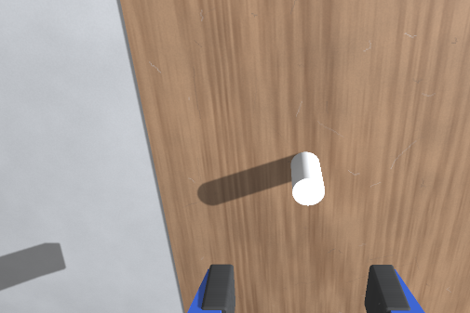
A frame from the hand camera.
* **range to the cap from gripper tips:** 58 millimetres.
* **the spot at (6, 58) side-to-side offset from the gripper axis:** 139 millimetres left.
* **lateral correction for the spot at (211, 164):** 43 millimetres left.
* **Vertical end effector aim correction toward the spot at (6, 58) (wrist cam):** Up.
